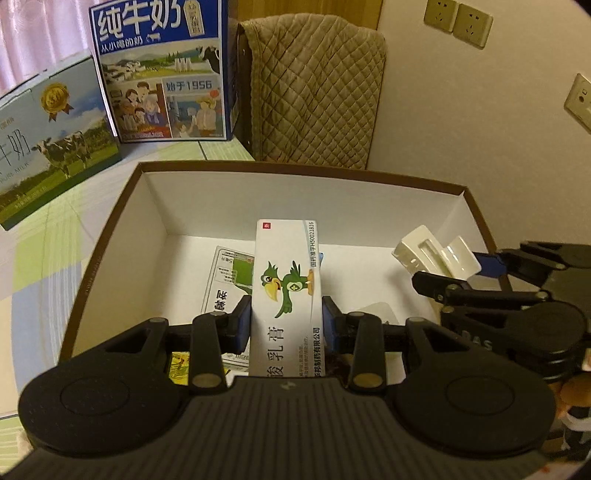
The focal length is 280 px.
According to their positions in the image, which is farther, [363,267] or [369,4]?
[369,4]

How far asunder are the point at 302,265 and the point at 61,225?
1.296ft

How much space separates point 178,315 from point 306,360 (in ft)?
0.620

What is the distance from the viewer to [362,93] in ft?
2.135

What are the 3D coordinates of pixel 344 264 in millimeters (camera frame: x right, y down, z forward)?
(65, 35, 321)

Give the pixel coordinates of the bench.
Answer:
[41,259]

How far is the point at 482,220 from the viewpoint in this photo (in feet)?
0.742

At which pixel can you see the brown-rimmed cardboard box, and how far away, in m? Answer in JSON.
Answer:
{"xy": [296, 174], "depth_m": 0.247}

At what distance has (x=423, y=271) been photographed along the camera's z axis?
190 mm

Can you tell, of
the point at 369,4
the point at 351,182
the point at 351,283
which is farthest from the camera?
the point at 369,4

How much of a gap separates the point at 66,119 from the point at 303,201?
14.70 inches

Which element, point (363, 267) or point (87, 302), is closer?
point (87, 302)

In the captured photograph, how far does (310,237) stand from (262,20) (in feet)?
1.565

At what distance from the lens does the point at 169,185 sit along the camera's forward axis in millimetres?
257

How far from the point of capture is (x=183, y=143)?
17.50 inches

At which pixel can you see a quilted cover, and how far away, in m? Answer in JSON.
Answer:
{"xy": [314, 92], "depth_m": 0.577}

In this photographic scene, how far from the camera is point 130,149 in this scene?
42.9 cm

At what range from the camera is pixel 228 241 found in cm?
32.7

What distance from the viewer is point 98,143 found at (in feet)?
1.159

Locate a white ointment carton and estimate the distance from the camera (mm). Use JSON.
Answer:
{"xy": [286, 295], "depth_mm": 144}

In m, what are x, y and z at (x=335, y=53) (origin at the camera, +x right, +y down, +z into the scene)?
(0.108, -0.421, 0.535)
